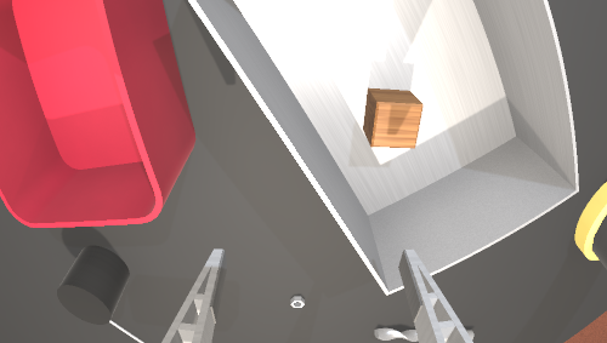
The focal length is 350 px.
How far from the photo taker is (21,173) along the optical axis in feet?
0.528

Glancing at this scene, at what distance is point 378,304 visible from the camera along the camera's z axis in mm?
284

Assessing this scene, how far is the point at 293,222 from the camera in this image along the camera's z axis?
9.24 inches

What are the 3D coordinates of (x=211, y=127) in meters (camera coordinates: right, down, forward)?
(-0.053, -0.025, 0.198)

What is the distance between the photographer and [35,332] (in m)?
0.330

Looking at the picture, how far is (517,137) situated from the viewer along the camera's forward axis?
202 millimetres

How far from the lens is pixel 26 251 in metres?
0.253

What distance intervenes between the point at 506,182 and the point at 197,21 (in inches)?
7.61

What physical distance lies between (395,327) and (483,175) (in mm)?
181

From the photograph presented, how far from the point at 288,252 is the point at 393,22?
16.7 centimetres

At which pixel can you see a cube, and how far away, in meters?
(392,118), 0.169 meters

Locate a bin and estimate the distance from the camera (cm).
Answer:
(390, 17), 16.7 cm

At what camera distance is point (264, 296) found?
10.76 inches

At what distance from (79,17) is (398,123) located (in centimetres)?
18.3

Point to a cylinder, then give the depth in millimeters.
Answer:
(94, 285), 216 millimeters

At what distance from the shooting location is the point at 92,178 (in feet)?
0.631

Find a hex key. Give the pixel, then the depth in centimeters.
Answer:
(126, 332), 30.5 centimeters

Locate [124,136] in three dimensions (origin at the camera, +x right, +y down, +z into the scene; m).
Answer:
(-0.108, -0.020, 0.195)

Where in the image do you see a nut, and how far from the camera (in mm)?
[298, 302], 278 mm
